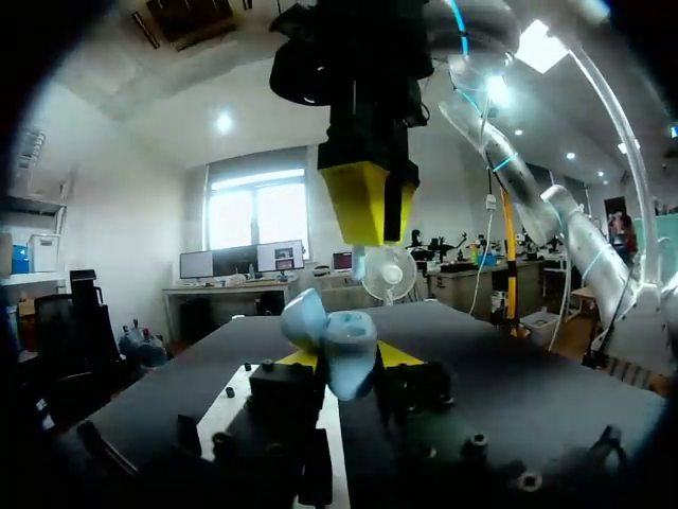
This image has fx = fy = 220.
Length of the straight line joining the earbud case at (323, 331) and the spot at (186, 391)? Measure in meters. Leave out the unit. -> 0.29
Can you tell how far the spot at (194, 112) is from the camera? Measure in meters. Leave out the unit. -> 1.53
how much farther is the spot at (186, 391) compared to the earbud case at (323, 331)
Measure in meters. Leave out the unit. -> 0.11
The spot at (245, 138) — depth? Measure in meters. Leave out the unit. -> 2.29
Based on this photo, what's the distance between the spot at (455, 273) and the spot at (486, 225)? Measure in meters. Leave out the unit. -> 1.89
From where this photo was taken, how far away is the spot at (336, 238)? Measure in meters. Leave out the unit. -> 2.82
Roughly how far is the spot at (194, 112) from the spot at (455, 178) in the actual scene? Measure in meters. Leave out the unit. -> 3.44
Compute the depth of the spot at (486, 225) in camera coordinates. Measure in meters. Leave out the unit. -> 2.82
